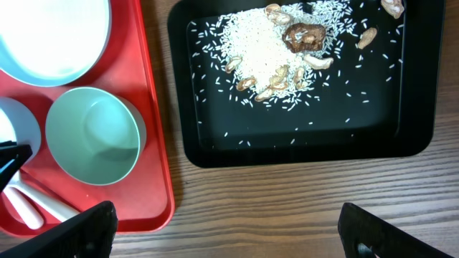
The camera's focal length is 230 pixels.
required lateral move for the green bowl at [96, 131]: Left
axial distance tip to the black tray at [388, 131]: 18.3 cm
depth to the green bowl: 31.8 cm
the black tray lateral position vs fingertips: 19.4 cm to the right
